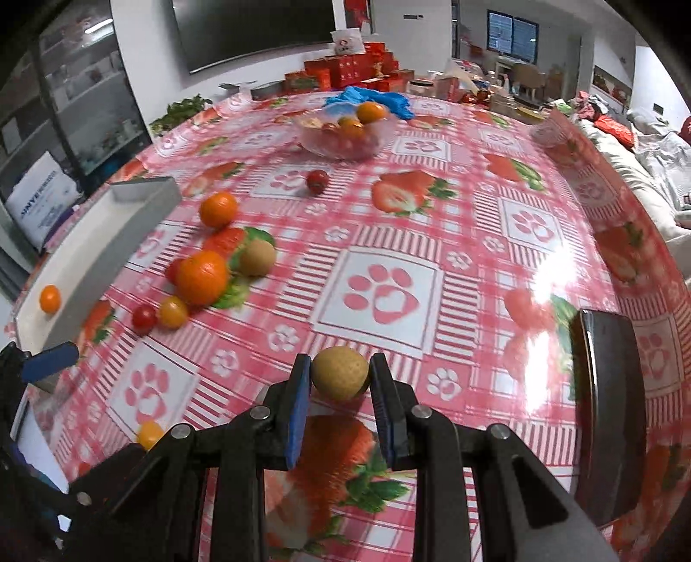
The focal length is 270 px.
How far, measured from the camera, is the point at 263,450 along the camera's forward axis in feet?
0.211

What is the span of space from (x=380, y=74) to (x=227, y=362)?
119.83 inches

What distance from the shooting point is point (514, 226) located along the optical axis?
20.0cm

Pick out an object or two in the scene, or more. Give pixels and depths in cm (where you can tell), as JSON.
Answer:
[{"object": "tan round fruit", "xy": [340, 373], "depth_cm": 10.5}, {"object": "lone tomato", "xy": [318, 180], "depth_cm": 23.2}, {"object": "clear bowl", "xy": [341, 136]}]

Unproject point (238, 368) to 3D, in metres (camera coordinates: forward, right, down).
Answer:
(0.149, -0.061, 0.044)

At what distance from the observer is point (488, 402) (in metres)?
0.122

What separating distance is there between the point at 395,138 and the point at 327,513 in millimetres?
404

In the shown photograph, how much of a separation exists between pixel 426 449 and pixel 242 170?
1.141ft

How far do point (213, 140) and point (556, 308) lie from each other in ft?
1.886

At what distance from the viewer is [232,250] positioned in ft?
0.689

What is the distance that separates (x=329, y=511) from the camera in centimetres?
9.7

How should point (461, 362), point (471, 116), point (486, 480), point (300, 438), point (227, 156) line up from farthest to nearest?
point (471, 116), point (227, 156), point (461, 362), point (300, 438), point (486, 480)

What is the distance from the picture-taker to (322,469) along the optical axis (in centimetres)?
11.1

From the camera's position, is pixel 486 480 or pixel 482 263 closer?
pixel 486 480

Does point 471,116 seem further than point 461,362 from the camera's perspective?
Yes

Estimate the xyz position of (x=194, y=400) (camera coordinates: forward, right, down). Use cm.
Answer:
(13.7, -8.9, 6.5)

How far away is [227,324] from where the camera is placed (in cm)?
16.8

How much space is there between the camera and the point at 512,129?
366 millimetres
